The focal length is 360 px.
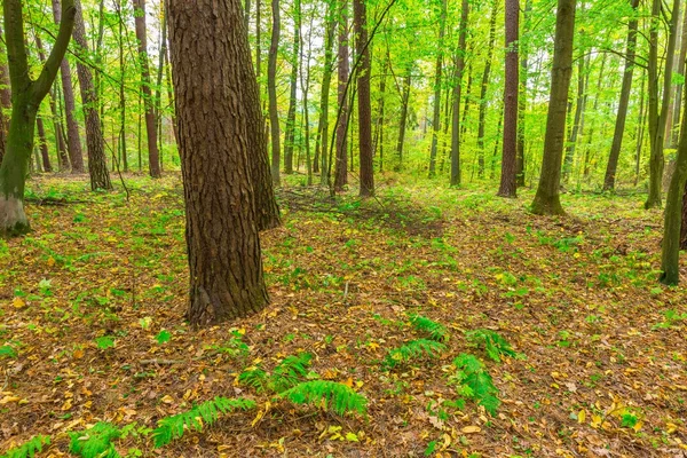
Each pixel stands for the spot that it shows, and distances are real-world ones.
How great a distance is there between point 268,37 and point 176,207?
29.0ft

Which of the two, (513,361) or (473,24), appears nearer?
(513,361)

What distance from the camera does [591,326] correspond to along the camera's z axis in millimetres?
4352

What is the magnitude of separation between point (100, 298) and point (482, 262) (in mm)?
5587

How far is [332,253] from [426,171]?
650 inches

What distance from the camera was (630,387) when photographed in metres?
3.37

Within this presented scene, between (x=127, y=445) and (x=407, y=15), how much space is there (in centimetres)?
1096

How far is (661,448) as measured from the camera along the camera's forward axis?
2.74 metres

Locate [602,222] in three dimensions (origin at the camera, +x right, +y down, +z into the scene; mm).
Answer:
(5799, -141, 8148)

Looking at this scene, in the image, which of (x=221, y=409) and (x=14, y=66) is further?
(x=14, y=66)

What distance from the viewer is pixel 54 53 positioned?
6.09 meters

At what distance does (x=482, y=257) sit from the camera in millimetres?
6363

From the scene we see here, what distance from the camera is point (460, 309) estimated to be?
4602mm

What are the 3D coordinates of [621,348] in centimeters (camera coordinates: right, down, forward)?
(302, 130, 397)

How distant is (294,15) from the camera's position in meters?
11.8

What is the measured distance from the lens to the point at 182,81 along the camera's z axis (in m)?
3.51

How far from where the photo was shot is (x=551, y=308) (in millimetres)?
4754

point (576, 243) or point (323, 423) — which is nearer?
point (323, 423)

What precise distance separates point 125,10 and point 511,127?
35.7ft

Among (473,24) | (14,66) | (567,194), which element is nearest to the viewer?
(14,66)

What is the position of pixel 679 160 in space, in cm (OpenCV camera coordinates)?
(464, -94, 503)

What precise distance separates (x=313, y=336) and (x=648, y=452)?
2868mm

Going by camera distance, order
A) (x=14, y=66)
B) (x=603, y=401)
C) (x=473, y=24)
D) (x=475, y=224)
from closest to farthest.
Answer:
(x=603, y=401) → (x=14, y=66) → (x=475, y=224) → (x=473, y=24)
